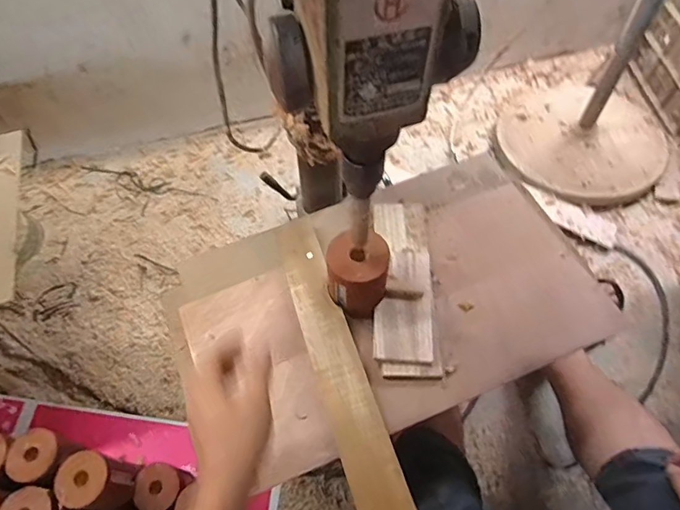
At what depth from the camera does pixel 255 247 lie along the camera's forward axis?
2.278 feet

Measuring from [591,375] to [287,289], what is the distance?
51.8cm

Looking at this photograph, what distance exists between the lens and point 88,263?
1.07m

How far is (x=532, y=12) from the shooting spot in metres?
1.30

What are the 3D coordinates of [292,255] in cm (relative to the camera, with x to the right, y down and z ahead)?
(-7.2, 0.2, 67.4)

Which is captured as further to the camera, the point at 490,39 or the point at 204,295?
the point at 490,39

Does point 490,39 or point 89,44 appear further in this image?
point 490,39

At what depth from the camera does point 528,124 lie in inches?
48.70

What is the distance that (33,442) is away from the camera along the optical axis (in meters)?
0.68

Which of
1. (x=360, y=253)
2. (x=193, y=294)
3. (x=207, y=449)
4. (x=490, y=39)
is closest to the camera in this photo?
(x=207, y=449)

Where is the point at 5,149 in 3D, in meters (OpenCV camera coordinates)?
(-0.601, -0.188, 0.803)

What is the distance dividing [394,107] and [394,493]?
0.40 m

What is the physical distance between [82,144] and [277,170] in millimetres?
533

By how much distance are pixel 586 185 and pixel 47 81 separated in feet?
4.27

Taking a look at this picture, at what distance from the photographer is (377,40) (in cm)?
30.7

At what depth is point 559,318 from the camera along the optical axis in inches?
24.71

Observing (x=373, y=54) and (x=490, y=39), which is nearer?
(x=373, y=54)

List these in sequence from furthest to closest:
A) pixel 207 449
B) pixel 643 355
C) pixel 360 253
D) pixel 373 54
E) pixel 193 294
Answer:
pixel 643 355 > pixel 193 294 > pixel 360 253 > pixel 207 449 > pixel 373 54

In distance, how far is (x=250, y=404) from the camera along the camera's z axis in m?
0.38

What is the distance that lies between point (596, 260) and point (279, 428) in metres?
0.85

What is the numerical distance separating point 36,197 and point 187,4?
62.5cm

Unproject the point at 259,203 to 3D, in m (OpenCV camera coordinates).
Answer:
(-0.209, -0.130, 1.177)

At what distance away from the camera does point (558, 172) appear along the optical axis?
116.1 centimetres
